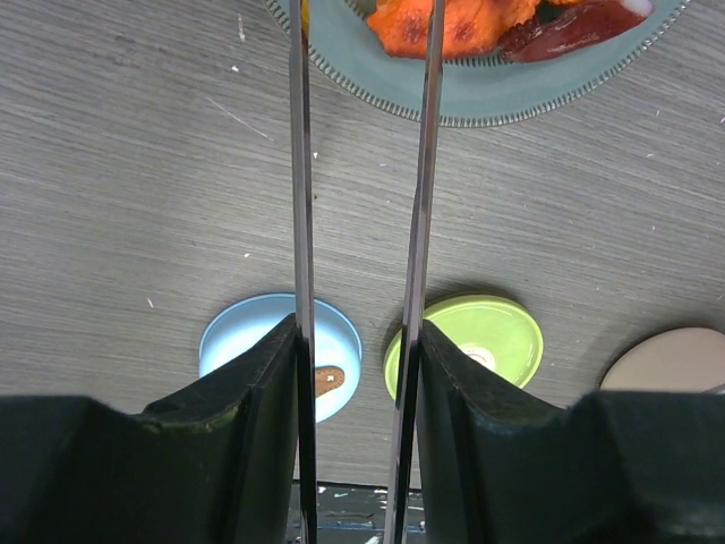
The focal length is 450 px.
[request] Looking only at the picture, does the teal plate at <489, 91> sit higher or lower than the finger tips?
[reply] higher
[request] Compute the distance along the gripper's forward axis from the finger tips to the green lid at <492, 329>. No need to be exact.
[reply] 8 cm
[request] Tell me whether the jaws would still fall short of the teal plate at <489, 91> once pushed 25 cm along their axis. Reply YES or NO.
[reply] NO
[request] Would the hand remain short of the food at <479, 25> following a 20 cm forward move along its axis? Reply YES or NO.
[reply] NO
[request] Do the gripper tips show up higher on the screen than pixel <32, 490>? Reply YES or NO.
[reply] YES
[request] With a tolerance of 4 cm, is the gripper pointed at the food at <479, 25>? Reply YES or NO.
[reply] NO
